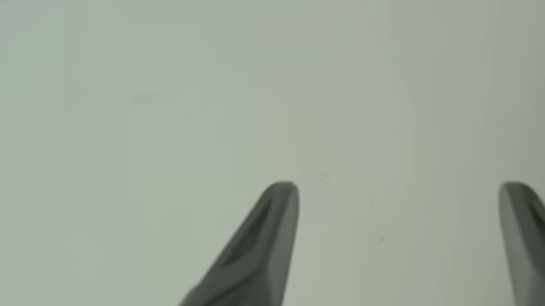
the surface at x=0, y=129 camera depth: 84.0 cm
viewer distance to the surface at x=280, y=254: 9.6 cm
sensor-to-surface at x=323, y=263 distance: 81.3 cm
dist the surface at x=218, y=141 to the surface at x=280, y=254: 64.5 cm
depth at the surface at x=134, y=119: 75.5 cm
